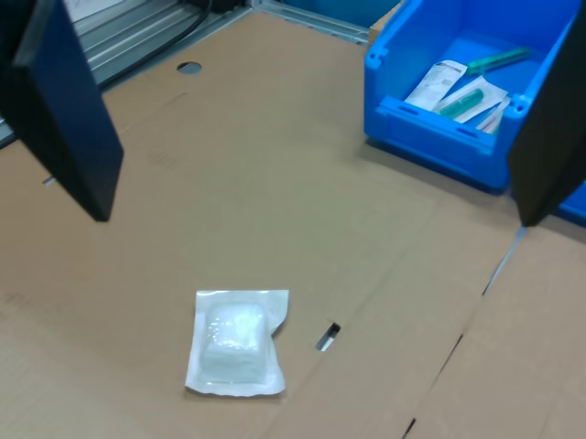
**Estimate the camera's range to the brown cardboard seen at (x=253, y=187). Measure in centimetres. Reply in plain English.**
The brown cardboard seen at (x=253, y=187) sits 54.7 cm from the camera.

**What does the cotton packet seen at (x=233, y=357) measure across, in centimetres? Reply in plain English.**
The cotton packet seen at (x=233, y=357) is approximately 6.0 cm in width.

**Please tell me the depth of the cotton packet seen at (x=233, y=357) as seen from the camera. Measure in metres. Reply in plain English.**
From where the picture was taken, the cotton packet seen at (x=233, y=357) is about 0.382 m away.

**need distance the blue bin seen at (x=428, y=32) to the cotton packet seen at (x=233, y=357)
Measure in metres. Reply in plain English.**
The straight-line distance between the blue bin seen at (x=428, y=32) and the cotton packet seen at (x=233, y=357) is 0.405 m.

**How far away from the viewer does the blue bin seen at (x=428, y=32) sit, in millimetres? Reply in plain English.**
The blue bin seen at (x=428, y=32) sits 599 mm from the camera.

